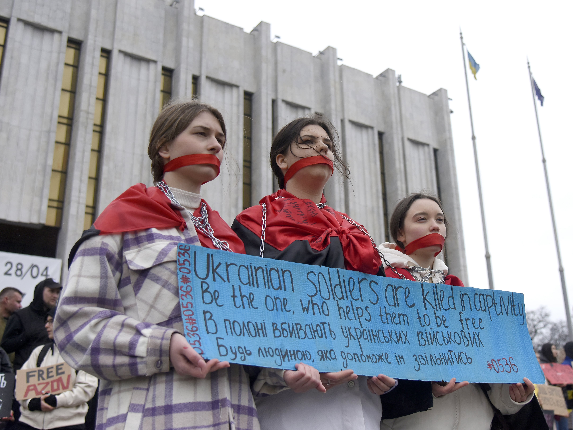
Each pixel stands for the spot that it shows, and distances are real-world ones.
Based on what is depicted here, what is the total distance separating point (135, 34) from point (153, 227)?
1943 cm

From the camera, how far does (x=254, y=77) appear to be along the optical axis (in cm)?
2217

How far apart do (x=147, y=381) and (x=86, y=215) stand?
16.9 metres

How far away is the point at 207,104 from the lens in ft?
9.21

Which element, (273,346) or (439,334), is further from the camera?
(439,334)

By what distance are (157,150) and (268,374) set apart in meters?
1.17

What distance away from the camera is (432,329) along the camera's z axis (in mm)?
2766

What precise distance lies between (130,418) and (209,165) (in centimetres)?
113

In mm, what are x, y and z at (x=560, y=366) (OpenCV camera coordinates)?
(4809, 2651, 9399)

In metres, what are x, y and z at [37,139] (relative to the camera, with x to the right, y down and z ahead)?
(-7.84, -2.38, 17.27)

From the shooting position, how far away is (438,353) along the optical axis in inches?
106

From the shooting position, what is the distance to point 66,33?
18.7 m

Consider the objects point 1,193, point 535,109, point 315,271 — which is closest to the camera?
point 315,271

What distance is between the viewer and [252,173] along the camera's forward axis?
21.0m

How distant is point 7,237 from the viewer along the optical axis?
62.5ft

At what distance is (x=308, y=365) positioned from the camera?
7.16 feet

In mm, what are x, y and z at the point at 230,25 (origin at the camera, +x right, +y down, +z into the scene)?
(-2271, -7657, 21975)

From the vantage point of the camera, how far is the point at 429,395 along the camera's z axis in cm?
276

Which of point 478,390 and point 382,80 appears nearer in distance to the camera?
point 478,390

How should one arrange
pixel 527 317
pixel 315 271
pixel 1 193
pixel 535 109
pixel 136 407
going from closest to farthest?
1. pixel 136 407
2. pixel 315 271
3. pixel 1 193
4. pixel 535 109
5. pixel 527 317

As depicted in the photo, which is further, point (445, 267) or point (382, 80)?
point (382, 80)

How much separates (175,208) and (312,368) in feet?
2.93

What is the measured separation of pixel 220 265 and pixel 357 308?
0.72m
